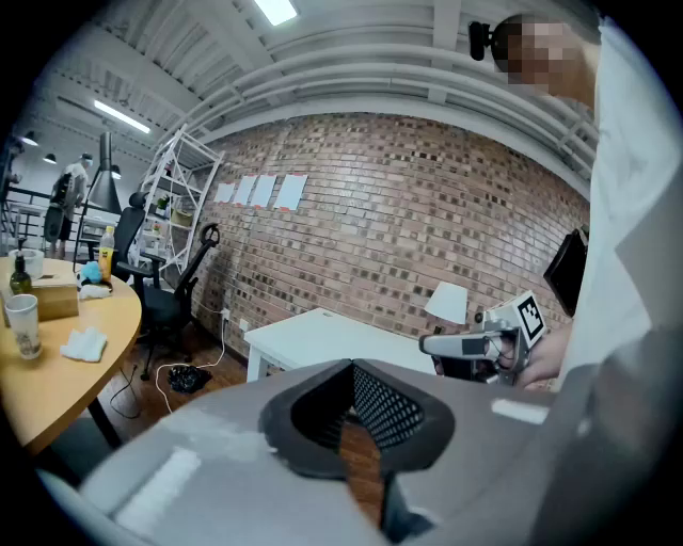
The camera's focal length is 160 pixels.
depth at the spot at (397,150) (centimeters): 93.7
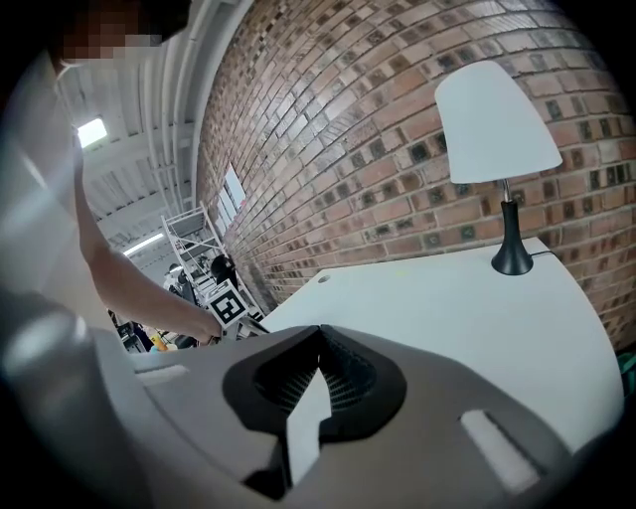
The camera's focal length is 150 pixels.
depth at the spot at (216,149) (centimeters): 95.4
